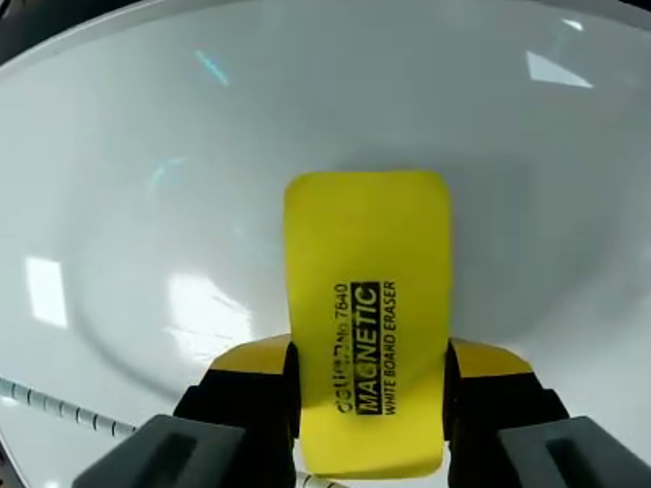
> How far does the camera sit from the point at (471, 116)?
about 11.6cm
> How far does the camera sit from the eraser seen at (367, 314)?
about 9.4cm
> How far does the camera sit from the point at (406, 187)?
about 9.1cm
> How far does the camera sit from the point at (407, 205)?
about 9.1cm
> How far does the camera sit from the point at (225, 209)?
about 13.1cm
> How far does the camera sit from the point at (288, 90)?
about 12.4cm
